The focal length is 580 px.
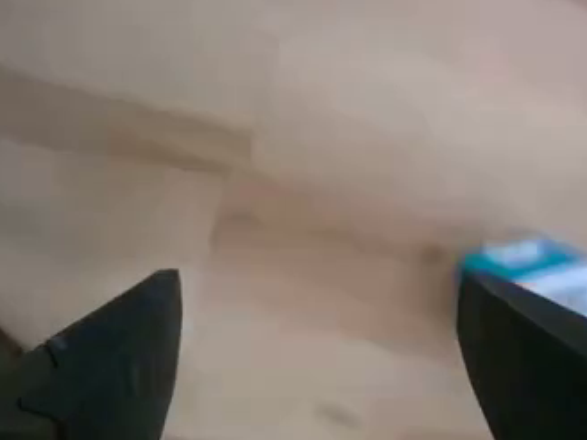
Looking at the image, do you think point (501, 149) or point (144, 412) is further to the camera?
point (501, 149)

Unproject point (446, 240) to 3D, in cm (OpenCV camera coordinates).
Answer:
(4.8, 0.6, 18.5)

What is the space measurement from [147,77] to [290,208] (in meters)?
0.06

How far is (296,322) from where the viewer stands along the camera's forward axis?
0.608 feet

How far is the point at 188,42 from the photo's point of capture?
16.6 centimetres

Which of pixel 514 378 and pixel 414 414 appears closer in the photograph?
pixel 514 378

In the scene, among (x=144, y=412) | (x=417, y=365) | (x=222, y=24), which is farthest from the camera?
(x=417, y=365)

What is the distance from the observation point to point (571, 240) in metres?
0.19

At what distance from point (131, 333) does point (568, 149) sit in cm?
15.4

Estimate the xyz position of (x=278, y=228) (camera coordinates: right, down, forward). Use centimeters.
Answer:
(-0.5, 0.2, 17.9)

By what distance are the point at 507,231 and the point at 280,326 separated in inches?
3.05

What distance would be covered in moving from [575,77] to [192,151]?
0.12 meters

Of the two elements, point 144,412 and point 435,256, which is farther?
point 435,256

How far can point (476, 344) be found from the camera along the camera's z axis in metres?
0.10

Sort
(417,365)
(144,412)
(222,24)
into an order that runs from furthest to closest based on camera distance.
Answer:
(417,365) > (222,24) > (144,412)

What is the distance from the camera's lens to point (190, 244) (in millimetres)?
177

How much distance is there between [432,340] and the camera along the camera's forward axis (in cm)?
19.1

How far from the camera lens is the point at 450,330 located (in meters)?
0.19

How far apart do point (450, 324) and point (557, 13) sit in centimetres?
10.1

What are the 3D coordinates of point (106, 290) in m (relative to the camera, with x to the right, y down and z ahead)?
(-0.057, 0.021, 0.177)

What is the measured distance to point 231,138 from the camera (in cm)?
17.2

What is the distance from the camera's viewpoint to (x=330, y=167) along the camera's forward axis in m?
0.18

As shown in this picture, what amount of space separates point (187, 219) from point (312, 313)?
0.05 metres
